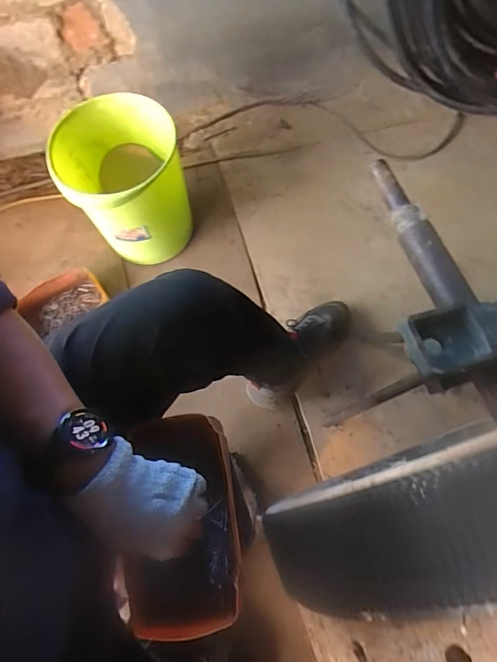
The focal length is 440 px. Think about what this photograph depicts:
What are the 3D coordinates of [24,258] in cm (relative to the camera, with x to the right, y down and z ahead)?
(-52.8, -17.1, 103.3)

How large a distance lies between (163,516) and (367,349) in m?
0.648

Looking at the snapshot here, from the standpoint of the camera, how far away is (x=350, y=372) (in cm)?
92.6

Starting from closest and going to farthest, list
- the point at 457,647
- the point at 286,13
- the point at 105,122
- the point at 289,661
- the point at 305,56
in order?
the point at 457,647
the point at 289,661
the point at 105,122
the point at 286,13
the point at 305,56

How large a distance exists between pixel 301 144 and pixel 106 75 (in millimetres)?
477

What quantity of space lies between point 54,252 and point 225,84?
0.570m

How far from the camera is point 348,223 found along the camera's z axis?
3.458ft

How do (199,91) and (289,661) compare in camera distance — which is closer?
(289,661)

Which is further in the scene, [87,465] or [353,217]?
[353,217]

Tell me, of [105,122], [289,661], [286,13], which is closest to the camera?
[289,661]

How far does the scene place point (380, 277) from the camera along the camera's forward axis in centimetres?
98.7

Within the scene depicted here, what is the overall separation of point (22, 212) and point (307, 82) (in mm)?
794

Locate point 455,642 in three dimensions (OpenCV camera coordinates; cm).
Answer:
(12.1, 18.3, 25.8)

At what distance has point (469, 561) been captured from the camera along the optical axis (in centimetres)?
25.3

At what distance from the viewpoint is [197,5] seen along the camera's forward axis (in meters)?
0.834

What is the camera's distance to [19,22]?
80.7 centimetres

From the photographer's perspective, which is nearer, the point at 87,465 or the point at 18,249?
the point at 87,465

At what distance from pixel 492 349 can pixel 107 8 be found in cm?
89.8

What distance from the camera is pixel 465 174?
108.6 centimetres

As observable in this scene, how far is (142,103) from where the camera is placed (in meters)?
0.825

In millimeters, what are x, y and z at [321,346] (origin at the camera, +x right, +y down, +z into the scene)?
(146, 32, 882)

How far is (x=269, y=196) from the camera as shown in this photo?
3.515ft

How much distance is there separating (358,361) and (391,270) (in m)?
0.224
